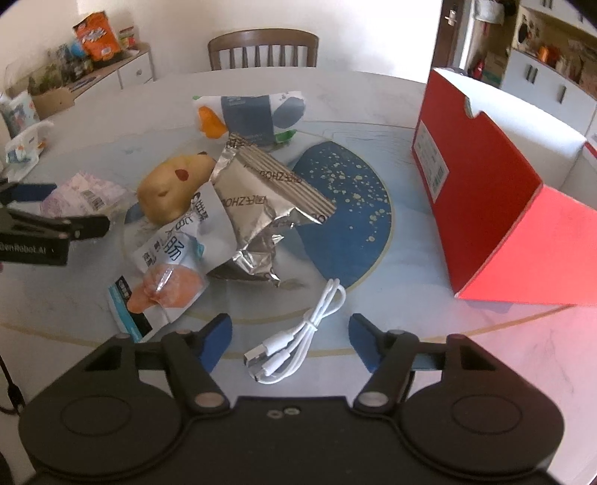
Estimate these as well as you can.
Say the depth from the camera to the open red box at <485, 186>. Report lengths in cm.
13.9 cm.
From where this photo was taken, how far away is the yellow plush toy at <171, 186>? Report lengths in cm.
17.9 cm.
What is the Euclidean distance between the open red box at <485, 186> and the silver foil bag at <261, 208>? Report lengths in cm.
14.1 cm.
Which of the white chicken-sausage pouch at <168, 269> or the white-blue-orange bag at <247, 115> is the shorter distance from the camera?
The white chicken-sausage pouch.
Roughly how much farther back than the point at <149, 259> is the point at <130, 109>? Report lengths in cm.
21.1 cm.
